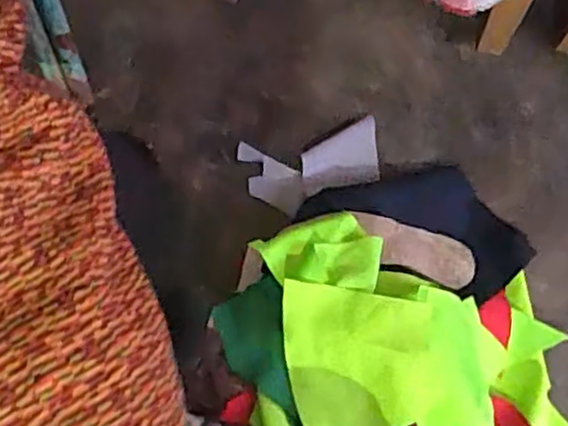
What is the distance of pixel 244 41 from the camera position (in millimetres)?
878

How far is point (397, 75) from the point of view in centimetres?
85.1

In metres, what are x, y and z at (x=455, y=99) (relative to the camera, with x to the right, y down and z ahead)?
(0.216, -0.143, 0.860)

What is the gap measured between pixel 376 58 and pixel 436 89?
85 millimetres

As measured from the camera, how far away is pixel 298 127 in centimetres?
83.3

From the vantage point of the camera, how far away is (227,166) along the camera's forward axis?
81.9 centimetres

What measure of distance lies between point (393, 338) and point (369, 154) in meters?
0.246

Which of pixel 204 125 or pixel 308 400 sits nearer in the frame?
pixel 308 400

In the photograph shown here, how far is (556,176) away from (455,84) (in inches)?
6.60

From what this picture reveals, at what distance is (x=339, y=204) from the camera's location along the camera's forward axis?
774 millimetres

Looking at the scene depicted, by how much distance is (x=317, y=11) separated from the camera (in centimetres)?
87.3

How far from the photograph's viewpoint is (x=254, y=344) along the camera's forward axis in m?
0.685

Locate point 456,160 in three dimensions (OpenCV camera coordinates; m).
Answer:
(0.212, -0.065, 0.840)

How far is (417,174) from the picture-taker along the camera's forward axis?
2.621ft

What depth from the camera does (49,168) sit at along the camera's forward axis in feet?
0.861

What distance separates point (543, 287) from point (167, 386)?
1.978ft

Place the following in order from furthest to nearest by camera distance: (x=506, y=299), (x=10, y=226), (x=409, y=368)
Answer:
1. (x=506, y=299)
2. (x=409, y=368)
3. (x=10, y=226)

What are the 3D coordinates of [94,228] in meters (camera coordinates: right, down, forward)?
(-0.072, 0.006, 0.266)

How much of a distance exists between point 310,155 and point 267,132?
5.8cm

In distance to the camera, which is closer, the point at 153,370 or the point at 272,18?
the point at 153,370

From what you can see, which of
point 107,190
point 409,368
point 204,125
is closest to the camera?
point 107,190

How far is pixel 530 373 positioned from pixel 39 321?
62.1 cm

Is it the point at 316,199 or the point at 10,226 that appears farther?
the point at 316,199
